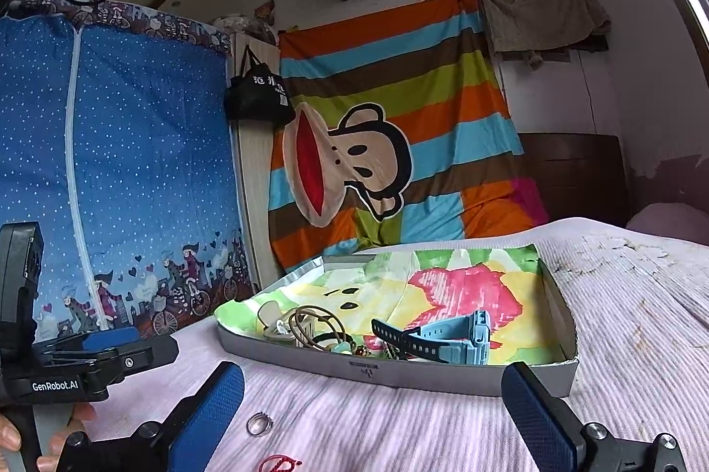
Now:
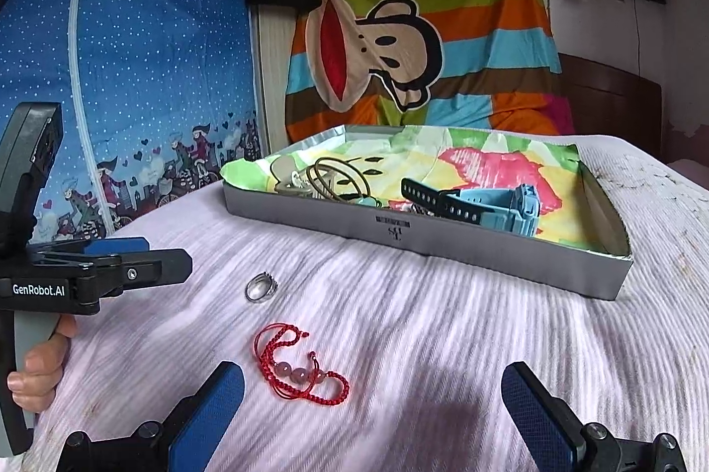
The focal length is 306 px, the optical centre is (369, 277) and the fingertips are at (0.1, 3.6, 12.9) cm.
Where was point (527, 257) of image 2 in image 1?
[481, 380]
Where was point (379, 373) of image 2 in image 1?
out of view
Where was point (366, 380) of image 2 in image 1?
out of view
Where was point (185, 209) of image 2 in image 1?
[184, 347]
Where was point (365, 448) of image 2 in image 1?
out of view
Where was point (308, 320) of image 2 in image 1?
[300, 452]
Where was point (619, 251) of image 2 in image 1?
[569, 352]
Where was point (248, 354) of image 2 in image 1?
out of view
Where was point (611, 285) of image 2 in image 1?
[562, 384]
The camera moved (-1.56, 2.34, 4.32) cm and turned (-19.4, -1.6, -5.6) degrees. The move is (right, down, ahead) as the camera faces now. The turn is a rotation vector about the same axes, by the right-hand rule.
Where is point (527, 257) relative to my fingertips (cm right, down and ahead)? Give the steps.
In image 1: (481, 380)
Lens distortion: too large to triangulate
Estimated depth ≈ 16.7 cm
Right of the camera ≈ 9.5 cm
Down from the camera ≈ -1.2 cm
From the fingertips = (right, down, depth) - fingertips = (9.5, -1.2, 16.7) - (0.1, 3.6, 12.9) = (9.4, -4.8, 3.8) cm
Between the fingers? no
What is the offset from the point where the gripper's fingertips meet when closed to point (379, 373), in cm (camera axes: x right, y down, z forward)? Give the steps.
In image 1: out of view, so can't triangulate
Estimated depth ≈ 14.0 cm
Right of the camera = (x - centre x) · depth / focal length = (379 - 369) · 14.0 / 306 = 0.5 cm
Down from the camera = (y - centre y) · depth / focal length = (373 - 277) · 14.0 / 306 = 4.4 cm
From the fingertips = (right, down, depth) - fingertips = (0.5, 4.4, 14.0) - (0.1, 3.6, 12.9) = (0.4, 0.8, 1.1) cm
Between the fingers? maybe
